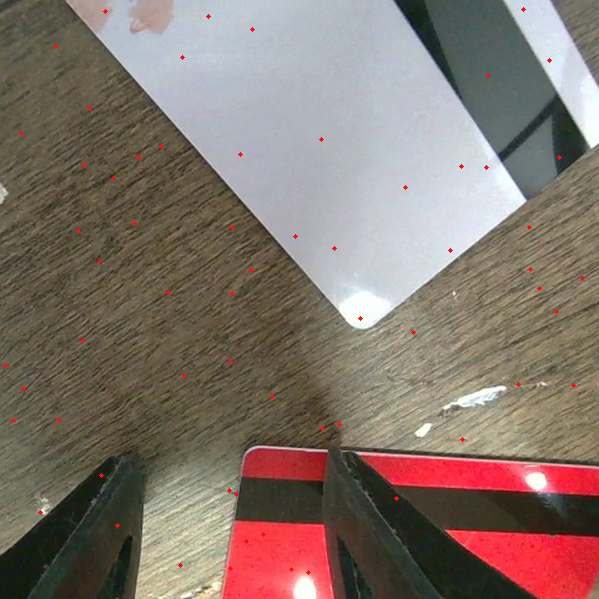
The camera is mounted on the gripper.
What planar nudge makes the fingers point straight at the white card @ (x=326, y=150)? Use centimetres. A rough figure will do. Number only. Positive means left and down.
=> [-1, -6]
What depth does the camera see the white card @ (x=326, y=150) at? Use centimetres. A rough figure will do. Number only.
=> 8
